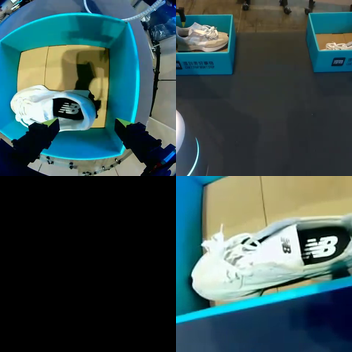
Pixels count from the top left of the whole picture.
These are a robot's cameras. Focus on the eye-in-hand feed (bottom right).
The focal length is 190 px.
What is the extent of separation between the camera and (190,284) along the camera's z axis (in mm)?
329

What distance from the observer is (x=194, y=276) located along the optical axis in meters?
0.31

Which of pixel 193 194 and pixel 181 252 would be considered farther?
pixel 193 194

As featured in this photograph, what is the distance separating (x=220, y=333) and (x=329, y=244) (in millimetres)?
264

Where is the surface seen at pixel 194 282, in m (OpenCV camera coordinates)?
(-0.123, 0.027, 0.309)

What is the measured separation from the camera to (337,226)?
0.803 ft

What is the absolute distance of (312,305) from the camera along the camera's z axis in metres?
0.30

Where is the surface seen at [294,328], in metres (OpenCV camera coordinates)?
(0.050, 0.111, 0.306)

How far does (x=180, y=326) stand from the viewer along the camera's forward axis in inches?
15.18

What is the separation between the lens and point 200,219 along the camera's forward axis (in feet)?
1.30

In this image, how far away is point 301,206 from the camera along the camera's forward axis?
1.099 feet

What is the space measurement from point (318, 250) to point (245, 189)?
215 mm

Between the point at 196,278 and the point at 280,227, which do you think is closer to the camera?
the point at 280,227

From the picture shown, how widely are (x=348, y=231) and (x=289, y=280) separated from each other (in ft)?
0.36

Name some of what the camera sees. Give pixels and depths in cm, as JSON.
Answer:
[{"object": "sneaker", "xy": [278, 255], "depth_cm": 22.9}]

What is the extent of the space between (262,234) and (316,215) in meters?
0.13

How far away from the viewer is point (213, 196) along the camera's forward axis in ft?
1.31

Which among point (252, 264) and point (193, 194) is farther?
point (193, 194)
